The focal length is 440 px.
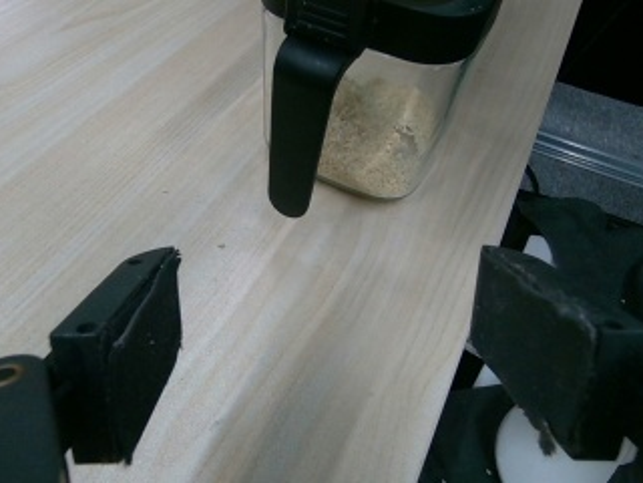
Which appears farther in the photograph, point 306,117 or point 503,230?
point 503,230

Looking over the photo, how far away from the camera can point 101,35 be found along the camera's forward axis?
243 mm

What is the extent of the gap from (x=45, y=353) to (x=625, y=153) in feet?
4.339

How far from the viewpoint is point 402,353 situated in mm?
153

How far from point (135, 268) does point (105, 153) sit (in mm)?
132

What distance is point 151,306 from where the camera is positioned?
0.257 ft

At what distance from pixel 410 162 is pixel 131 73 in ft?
0.514

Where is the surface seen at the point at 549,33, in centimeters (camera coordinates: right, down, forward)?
(14.1, -13.0, 28.0)

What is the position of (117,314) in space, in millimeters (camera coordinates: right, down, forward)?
(-33, 12, 68)

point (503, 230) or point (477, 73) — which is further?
point (477, 73)

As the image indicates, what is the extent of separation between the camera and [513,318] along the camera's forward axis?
8.9 cm

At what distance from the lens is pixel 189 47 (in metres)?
0.242

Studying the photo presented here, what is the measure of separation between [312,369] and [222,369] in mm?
30

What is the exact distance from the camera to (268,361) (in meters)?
0.146

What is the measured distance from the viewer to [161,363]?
0.084 meters

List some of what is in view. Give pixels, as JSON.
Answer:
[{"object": "clear jar", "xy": [380, 121]}]

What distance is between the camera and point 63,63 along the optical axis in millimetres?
225

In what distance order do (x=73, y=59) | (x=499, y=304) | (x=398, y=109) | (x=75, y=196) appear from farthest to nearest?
(x=73, y=59) → (x=75, y=196) → (x=398, y=109) → (x=499, y=304)
